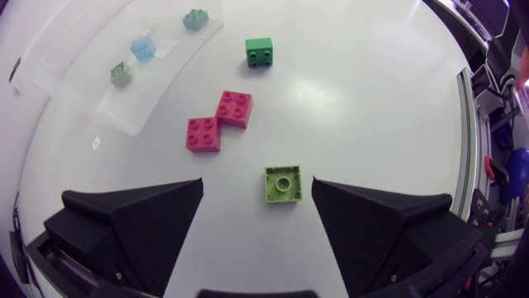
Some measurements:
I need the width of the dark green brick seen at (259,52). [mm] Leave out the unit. 30
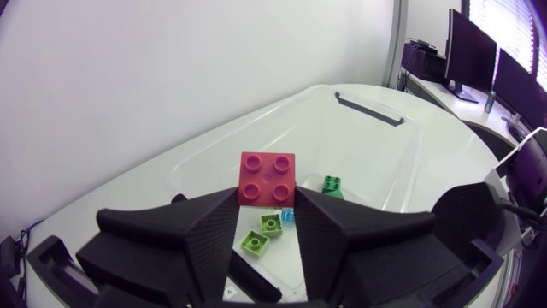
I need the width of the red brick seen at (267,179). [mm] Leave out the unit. 30
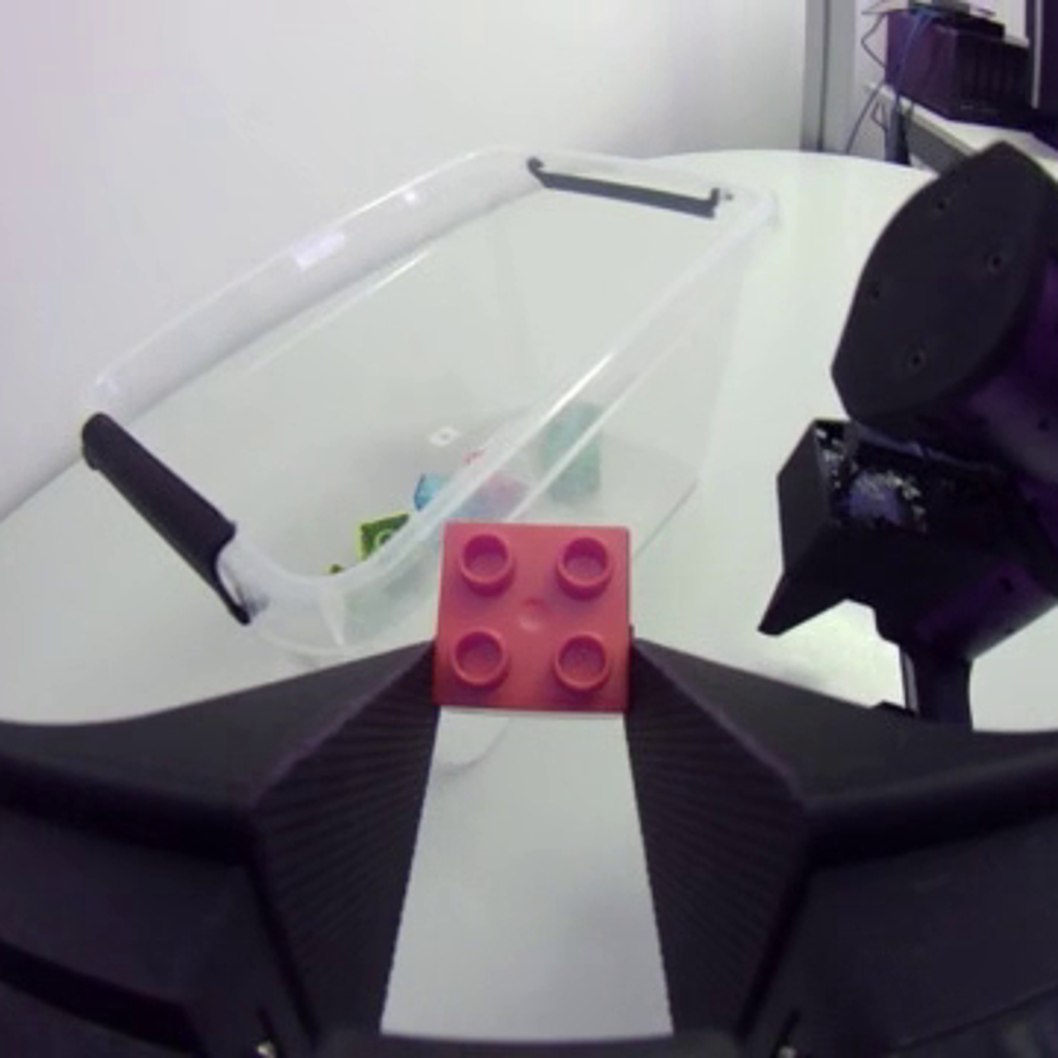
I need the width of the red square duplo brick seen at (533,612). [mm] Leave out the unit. 30
